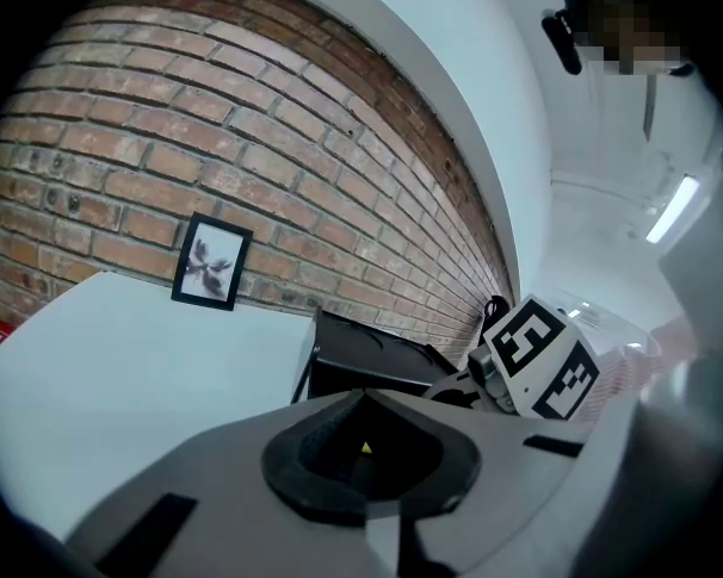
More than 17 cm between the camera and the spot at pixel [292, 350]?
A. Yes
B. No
A
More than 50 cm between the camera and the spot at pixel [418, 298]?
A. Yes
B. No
A
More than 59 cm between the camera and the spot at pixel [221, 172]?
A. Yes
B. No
B
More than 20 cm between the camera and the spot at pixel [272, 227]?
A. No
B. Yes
B
